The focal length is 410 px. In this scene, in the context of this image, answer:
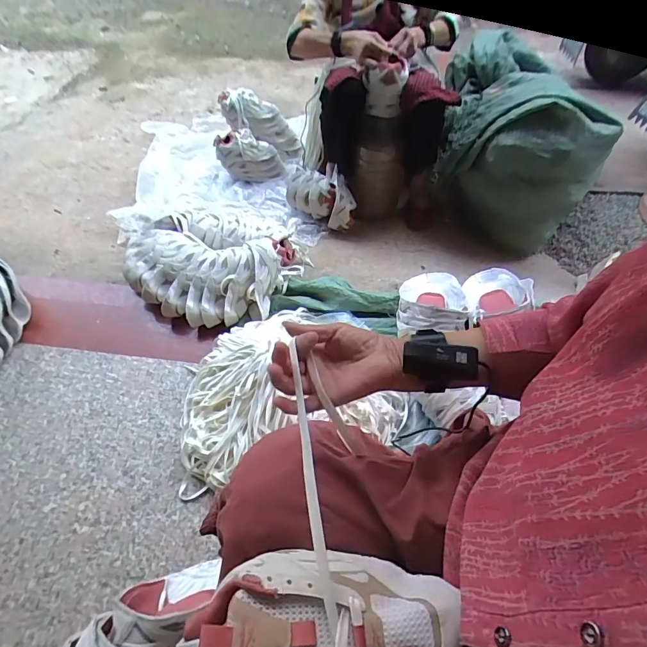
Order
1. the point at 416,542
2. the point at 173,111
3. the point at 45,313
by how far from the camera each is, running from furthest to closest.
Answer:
the point at 173,111, the point at 45,313, the point at 416,542

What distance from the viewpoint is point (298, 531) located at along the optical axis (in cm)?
38.7

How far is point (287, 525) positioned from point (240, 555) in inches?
2.00

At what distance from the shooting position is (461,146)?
1.203 metres

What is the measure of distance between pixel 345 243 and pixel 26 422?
3.130ft

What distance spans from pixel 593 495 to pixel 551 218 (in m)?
1.187

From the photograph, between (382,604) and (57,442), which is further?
(57,442)

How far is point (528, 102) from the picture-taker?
1.125 m

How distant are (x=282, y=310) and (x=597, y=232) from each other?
125.7 cm

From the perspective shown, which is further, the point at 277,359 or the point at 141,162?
the point at 141,162

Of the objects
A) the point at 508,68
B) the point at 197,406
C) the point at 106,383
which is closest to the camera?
the point at 197,406

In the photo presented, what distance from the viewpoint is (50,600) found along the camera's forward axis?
72.4 centimetres

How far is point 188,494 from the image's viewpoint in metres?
0.815

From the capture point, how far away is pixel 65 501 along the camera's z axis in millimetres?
818

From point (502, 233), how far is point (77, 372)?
1.233 m

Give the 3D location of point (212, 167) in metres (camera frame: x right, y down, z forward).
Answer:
(-0.449, -0.633, 1.645)

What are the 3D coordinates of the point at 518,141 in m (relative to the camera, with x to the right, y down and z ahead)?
(0.525, -0.490, 1.090)

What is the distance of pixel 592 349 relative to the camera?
268 millimetres

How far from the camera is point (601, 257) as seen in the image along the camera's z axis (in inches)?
55.42

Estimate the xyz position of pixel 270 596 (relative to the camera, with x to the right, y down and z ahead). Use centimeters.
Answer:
(-4.0, 20.8, 30.8)

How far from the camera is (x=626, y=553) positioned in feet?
0.705

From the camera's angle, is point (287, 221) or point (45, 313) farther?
point (287, 221)

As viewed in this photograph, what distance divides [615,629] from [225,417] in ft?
2.331
